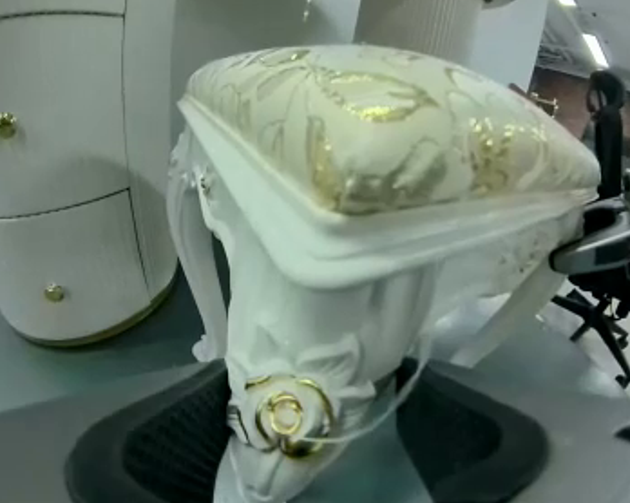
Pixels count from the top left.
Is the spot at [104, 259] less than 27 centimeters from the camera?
No.

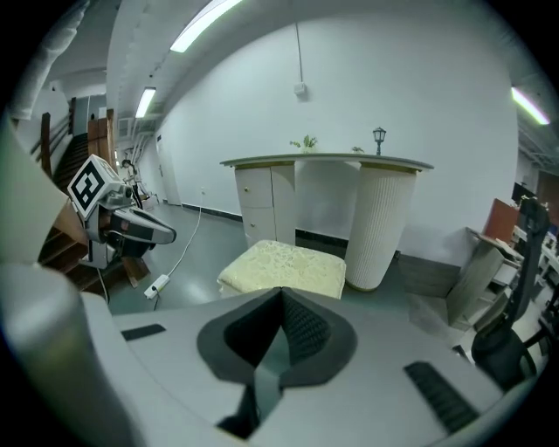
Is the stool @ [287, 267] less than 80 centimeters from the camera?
Yes.

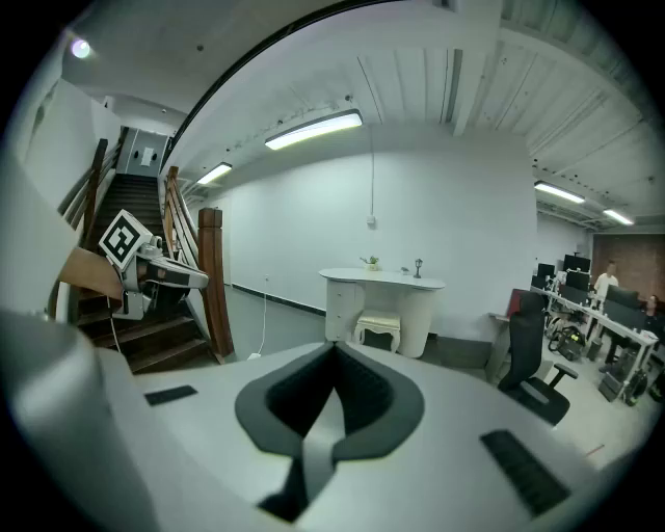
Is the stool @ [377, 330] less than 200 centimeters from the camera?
Yes.

